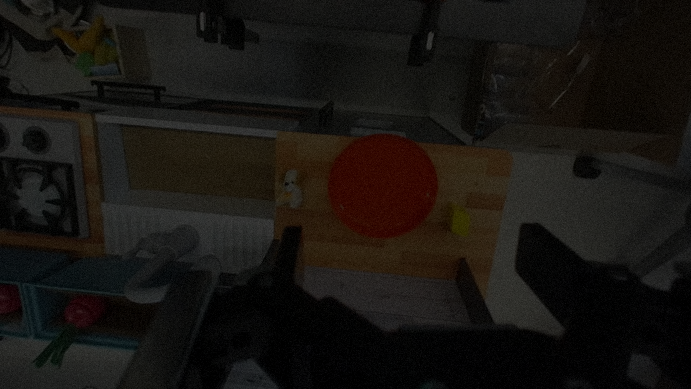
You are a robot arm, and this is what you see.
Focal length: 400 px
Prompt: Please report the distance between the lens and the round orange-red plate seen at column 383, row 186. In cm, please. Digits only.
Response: 68.2

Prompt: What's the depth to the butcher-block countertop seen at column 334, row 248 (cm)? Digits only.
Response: 73.0

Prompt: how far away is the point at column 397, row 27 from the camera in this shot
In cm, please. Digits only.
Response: 47.9

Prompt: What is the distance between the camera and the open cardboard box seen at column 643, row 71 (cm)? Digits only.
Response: 94.2

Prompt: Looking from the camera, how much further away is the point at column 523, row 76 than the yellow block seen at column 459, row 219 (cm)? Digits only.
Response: 45.1

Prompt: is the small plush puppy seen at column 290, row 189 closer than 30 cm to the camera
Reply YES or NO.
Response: NO

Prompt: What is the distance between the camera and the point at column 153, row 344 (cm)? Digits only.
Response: 8.8

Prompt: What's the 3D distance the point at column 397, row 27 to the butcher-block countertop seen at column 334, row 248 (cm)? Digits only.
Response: 40.1

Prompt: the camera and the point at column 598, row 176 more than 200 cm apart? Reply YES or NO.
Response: NO

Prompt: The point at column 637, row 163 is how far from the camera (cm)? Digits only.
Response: 122.6

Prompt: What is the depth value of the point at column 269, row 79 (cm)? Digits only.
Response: 120.5

